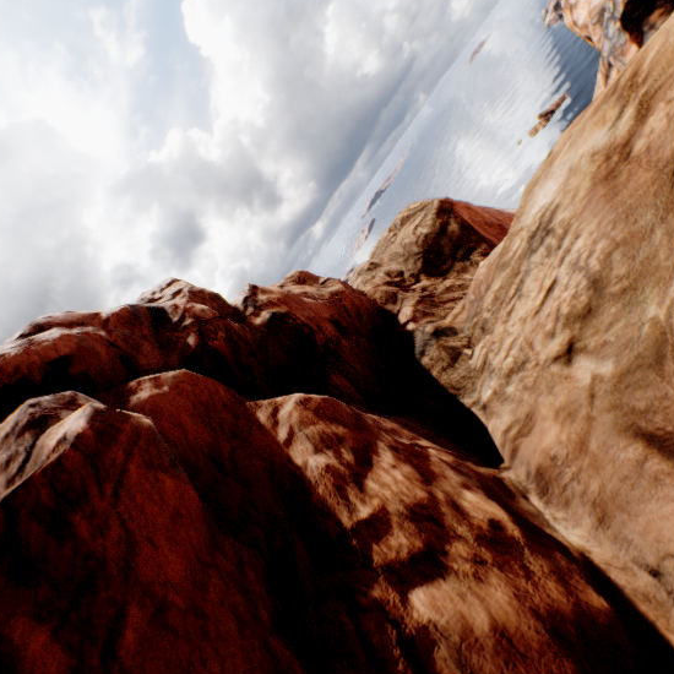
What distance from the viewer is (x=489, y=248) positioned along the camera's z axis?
18679mm

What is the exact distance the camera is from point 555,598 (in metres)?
5.07

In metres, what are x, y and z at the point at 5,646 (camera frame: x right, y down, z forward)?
(-2.88, 2.69, 3.20)

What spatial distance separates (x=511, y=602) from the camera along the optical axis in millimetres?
5018

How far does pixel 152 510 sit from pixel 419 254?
18627 millimetres

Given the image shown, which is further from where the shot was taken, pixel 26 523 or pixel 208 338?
pixel 208 338

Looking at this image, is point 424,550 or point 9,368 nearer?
point 424,550

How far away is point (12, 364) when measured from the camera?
287 inches

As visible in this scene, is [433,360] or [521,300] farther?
[433,360]

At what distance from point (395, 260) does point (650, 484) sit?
17.9 metres

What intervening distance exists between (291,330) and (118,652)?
33.6 feet

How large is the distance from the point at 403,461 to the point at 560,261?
217 inches

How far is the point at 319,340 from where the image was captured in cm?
1428

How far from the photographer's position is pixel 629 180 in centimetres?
743

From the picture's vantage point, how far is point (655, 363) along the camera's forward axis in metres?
6.17

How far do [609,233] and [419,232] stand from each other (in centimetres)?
1430

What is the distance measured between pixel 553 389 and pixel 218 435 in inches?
270

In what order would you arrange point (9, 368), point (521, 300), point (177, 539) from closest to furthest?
point (177, 539) → point (9, 368) → point (521, 300)

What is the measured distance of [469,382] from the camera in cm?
1184

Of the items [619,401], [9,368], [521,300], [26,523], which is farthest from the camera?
[521,300]

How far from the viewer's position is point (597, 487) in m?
6.79

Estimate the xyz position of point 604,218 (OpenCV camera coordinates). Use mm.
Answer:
(5071, -2248, 7802)

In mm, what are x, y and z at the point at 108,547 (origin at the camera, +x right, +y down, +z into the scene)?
(-2523, 2314, 4143)
